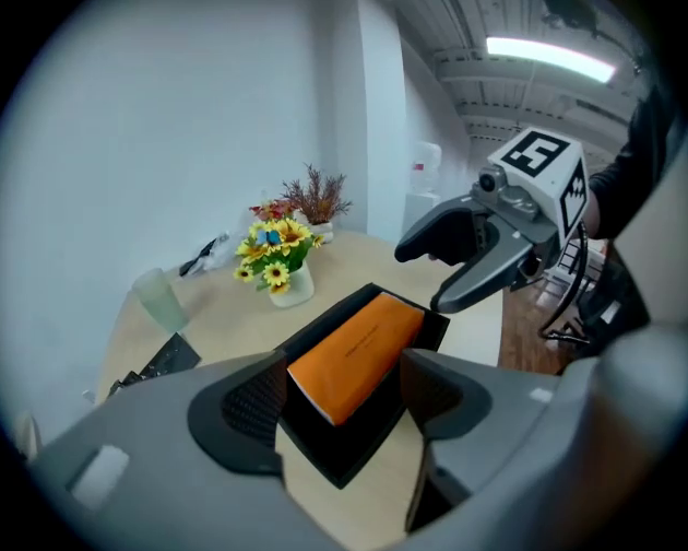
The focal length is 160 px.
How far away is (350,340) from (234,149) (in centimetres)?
91.3

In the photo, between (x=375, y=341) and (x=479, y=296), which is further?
(x=375, y=341)

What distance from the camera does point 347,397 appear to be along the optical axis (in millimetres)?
122

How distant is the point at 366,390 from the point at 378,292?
146mm

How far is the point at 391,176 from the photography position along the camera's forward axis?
1.097 meters

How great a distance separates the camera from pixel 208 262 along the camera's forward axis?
0.501m

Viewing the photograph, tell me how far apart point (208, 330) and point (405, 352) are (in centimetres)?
39.5

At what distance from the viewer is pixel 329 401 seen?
117 mm

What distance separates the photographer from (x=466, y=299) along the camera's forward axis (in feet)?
0.352

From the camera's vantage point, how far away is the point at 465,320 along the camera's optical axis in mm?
285

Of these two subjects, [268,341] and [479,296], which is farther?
[268,341]

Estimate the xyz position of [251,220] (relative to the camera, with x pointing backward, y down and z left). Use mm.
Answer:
(-761, -285, 476)

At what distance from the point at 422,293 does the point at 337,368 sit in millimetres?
296

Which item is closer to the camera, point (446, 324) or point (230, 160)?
point (446, 324)

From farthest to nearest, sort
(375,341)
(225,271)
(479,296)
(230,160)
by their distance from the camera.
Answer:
(230,160) > (225,271) > (375,341) > (479,296)

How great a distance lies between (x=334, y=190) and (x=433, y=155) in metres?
1.320

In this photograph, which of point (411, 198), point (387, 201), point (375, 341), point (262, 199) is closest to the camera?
point (375, 341)

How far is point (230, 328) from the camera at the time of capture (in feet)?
0.975

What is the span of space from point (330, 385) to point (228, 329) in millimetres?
282

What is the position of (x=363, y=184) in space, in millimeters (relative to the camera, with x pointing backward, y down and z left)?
(-978, -590, -123)

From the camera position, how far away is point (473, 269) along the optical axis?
0.107 metres

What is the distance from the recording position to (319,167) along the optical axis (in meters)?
0.930

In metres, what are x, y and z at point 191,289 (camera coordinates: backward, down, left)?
(-0.411, 0.044, 0.483)
